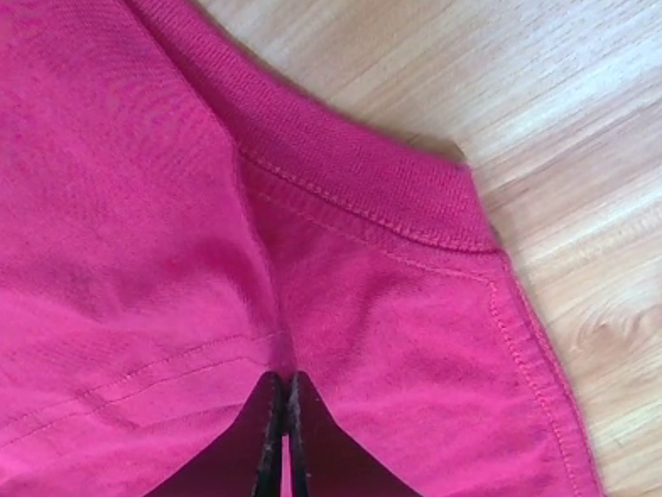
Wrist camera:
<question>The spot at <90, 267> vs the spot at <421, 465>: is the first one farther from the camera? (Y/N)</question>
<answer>N.</answer>
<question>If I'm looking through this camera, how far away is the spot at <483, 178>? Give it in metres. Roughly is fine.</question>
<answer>0.16 m.</answer>
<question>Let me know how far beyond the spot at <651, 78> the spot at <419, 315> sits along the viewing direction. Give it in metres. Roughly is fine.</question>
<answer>0.03 m.</answer>
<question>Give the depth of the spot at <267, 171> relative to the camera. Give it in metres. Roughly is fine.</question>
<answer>0.16 m.</answer>
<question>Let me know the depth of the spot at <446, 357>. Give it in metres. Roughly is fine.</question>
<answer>0.19 m.</answer>
